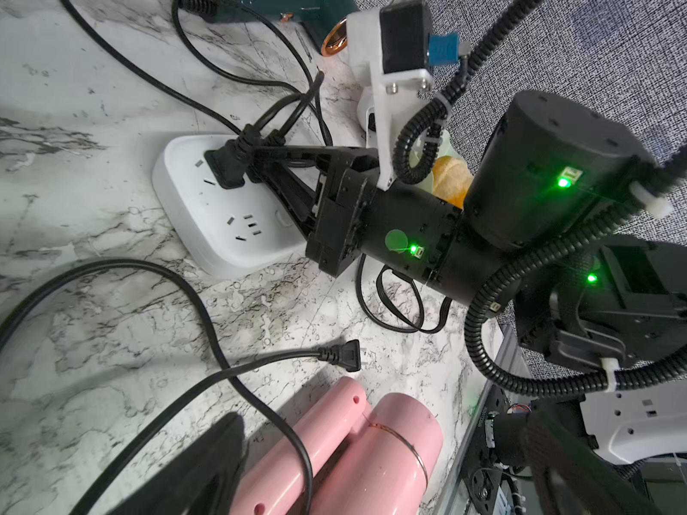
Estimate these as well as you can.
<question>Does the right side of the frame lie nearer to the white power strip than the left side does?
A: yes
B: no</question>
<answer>B</answer>
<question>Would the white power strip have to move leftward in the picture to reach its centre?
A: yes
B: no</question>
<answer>B</answer>
